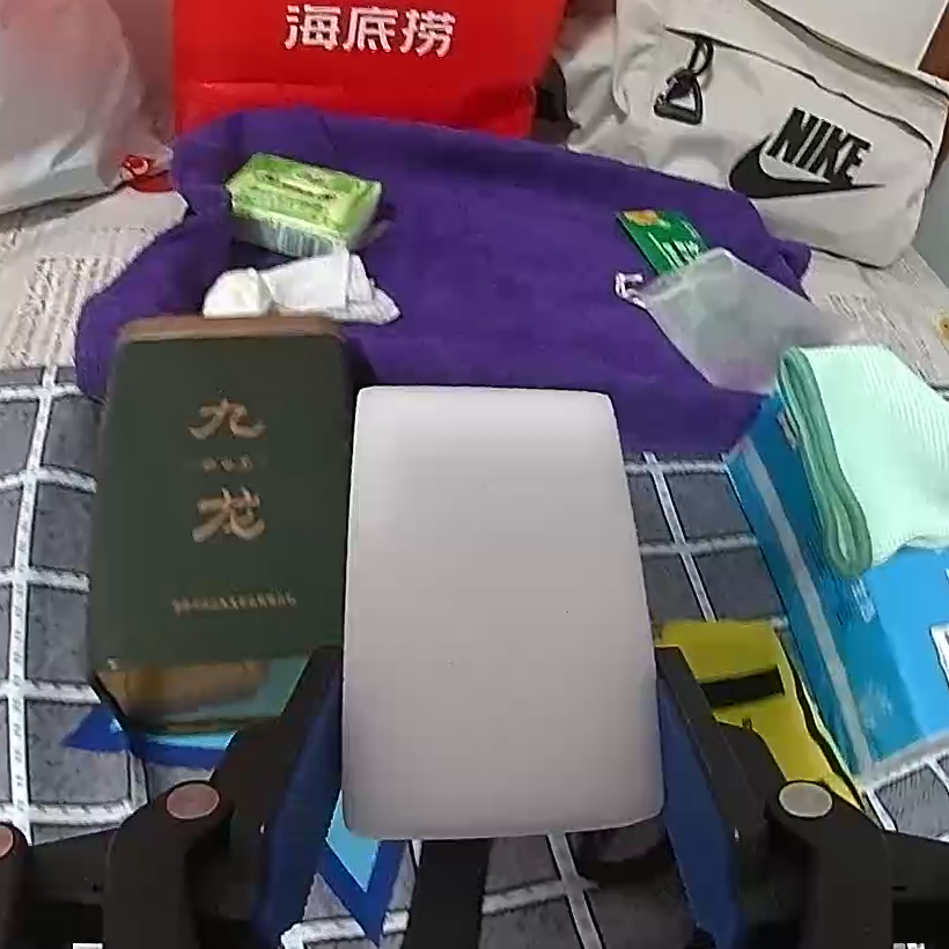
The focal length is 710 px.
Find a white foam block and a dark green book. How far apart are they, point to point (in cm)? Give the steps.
White foam block: at (498, 694), depth ≈ 10.5 cm
Dark green book: at (228, 424), depth ≈ 19.4 cm
Gap in the image plane ≈ 9.1 cm
Depth gap = 19.4 − 10.5 = 8.9 cm
Distance = √(gap in the image plane² + depth gap²) = √(9.1² + 8.9²) = 12.7 cm
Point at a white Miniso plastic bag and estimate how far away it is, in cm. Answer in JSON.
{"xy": [9, 79], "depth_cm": 23.7}
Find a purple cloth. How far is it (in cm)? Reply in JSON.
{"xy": [505, 245], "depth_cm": 38.0}
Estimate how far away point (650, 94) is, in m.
0.41
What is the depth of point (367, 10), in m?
0.33
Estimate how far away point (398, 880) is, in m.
0.18
